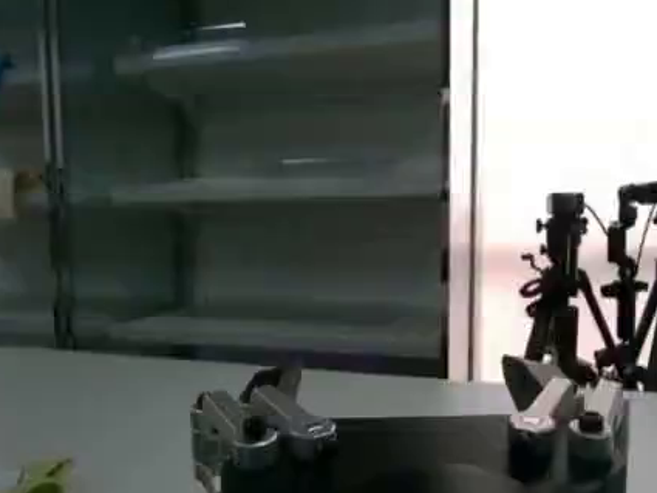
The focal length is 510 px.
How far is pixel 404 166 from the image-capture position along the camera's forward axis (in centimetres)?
150.1

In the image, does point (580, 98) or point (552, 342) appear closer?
point (552, 342)

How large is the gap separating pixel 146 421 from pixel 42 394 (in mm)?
194

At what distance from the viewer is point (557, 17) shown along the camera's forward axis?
146.4 cm

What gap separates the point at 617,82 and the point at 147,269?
1.493 m

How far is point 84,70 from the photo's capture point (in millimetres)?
1382

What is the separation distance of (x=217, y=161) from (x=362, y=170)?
49.6cm

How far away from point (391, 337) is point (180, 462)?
74.0cm

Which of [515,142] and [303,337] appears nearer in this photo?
[303,337]

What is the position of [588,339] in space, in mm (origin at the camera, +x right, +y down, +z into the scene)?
(656, 234, 1216)

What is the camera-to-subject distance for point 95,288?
4.636 ft

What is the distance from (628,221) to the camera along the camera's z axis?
1.063 m

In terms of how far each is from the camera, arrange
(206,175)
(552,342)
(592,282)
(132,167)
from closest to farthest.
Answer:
(552,342) → (592,282) → (132,167) → (206,175)

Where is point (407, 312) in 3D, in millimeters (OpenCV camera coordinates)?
(219, 183, 1395)

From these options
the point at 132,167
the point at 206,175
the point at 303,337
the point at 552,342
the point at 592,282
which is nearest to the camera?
the point at 552,342

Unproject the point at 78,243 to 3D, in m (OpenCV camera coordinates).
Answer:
(-0.620, -0.006, 1.366)

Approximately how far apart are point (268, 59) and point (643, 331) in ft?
3.556

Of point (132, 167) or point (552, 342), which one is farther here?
point (132, 167)

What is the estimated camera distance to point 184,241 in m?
1.727

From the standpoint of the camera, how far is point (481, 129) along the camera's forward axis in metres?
1.533

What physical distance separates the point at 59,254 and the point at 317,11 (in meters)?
0.998

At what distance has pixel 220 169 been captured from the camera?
1725mm

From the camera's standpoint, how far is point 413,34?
3.647 ft
